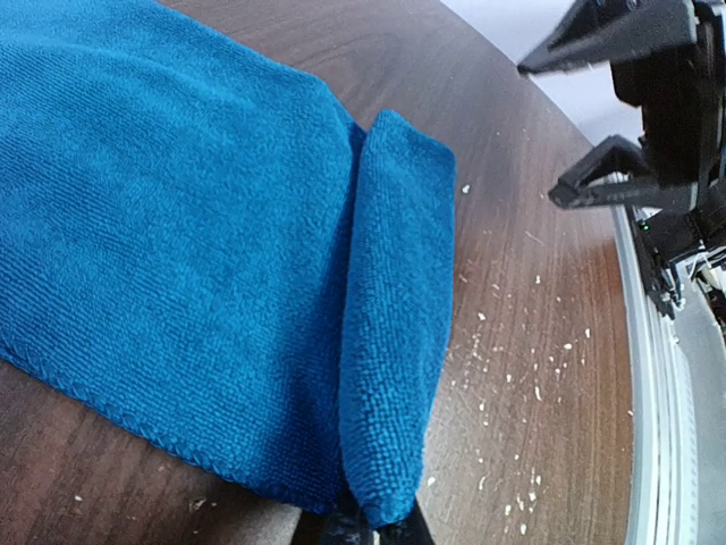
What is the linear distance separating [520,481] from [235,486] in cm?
11.0

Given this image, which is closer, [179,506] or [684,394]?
[179,506]

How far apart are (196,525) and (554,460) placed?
146 mm

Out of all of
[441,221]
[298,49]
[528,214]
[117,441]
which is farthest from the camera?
[528,214]

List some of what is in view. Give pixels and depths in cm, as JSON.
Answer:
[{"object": "blue towel", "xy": [203, 227], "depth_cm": 9.8}]

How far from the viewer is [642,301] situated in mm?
303

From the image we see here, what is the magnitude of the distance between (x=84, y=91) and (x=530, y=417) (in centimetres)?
20.9

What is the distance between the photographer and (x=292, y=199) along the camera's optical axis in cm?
11.9

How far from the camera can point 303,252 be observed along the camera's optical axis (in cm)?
11.4

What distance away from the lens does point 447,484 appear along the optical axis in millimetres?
115

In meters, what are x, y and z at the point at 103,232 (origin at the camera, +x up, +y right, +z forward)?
(0.013, -0.068, 0.080)

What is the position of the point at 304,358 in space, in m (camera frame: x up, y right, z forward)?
(-0.020, -0.018, 0.101)

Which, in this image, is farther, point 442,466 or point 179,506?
point 442,466

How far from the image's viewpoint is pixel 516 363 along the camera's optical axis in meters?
0.160

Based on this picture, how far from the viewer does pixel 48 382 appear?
6.3 centimetres

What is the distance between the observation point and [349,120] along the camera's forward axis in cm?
15.3

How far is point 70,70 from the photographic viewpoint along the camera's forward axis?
85 millimetres

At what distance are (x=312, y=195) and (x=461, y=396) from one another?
0.291 ft
